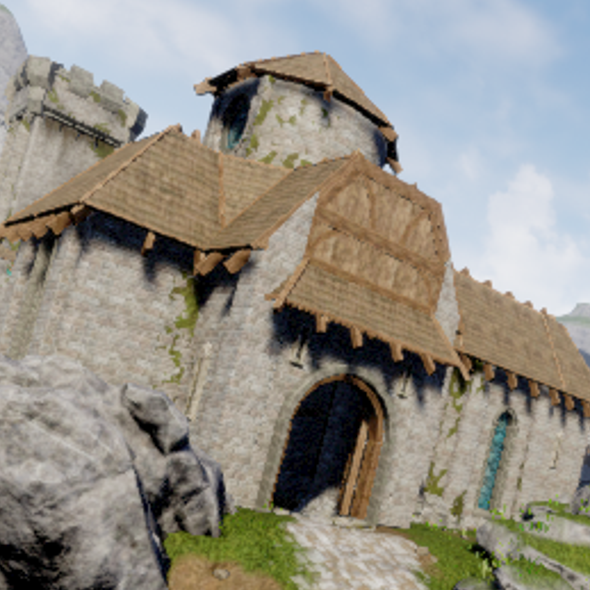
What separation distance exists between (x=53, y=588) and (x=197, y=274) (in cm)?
899

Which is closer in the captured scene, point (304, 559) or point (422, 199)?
point (304, 559)

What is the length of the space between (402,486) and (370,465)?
1.22m

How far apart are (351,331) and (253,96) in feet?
28.9

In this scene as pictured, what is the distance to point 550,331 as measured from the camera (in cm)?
2923

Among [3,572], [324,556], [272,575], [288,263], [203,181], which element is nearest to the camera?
[3,572]

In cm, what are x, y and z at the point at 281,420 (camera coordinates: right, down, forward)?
(-26, 304, 1775)

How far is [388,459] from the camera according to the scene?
63.2ft

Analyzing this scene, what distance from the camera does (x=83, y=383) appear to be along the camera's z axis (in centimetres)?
1430

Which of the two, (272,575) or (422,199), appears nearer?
(272,575)

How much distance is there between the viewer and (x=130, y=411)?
14272 mm

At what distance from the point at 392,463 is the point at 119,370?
730 centimetres

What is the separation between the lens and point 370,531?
18.7 m

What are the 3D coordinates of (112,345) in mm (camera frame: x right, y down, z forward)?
(-4191, 1354, 19159)

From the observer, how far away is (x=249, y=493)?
57.3ft

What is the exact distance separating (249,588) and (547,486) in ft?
58.3

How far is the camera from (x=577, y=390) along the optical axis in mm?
27993

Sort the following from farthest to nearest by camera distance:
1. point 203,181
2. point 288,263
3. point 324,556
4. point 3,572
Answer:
point 203,181 → point 288,263 → point 324,556 → point 3,572

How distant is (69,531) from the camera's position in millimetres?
12126

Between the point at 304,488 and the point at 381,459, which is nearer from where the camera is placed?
the point at 381,459

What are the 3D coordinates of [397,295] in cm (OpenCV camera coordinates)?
(282, 3, 1979)

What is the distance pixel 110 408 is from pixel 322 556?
5137 mm

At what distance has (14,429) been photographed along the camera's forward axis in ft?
40.1
